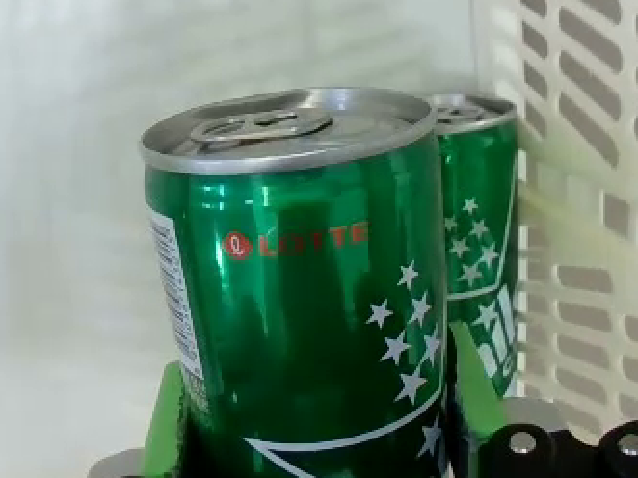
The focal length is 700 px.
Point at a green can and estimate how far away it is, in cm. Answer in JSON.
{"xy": [293, 199], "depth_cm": 10.1}
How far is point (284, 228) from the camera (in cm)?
10.2
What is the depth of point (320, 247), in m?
0.10
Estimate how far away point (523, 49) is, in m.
0.20
